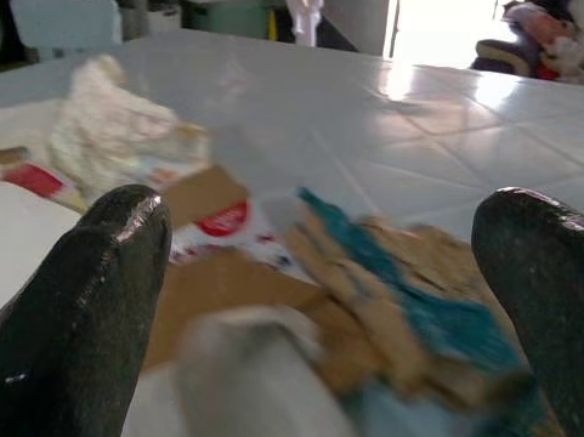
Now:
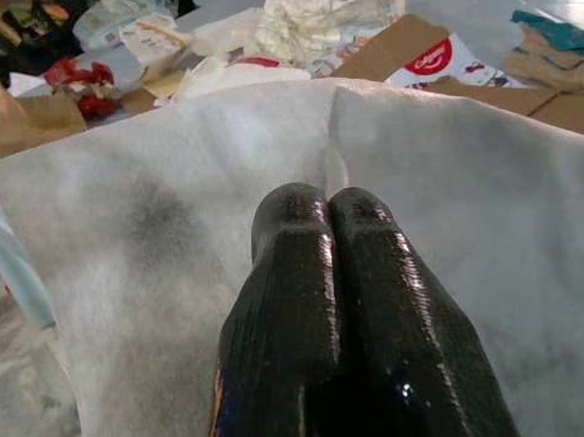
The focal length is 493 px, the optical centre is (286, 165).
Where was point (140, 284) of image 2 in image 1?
out of view
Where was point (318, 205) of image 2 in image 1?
out of view
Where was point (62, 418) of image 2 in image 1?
out of view
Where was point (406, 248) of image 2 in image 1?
out of view
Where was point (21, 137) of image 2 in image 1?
out of view
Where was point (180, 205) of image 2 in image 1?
out of view
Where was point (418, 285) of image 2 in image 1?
out of view
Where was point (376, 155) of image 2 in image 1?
out of view
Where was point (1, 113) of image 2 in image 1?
out of view
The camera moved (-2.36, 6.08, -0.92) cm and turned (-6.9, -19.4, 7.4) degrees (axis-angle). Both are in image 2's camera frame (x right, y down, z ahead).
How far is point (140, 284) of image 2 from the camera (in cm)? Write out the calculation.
In image 1: out of view, so can't triangulate
Estimated depth: about 10.1 cm
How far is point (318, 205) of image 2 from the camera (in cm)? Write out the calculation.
In image 1: out of view, so can't triangulate
Estimated depth: about 8.7 cm
